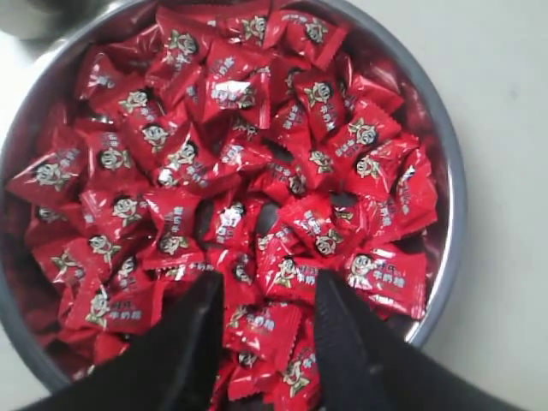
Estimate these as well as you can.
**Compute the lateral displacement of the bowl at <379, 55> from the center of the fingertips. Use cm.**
6 cm to the right.

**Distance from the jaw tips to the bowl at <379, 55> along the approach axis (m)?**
About 0.13 m.

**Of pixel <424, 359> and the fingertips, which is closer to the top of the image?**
The fingertips.

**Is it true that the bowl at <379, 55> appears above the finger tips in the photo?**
Yes.

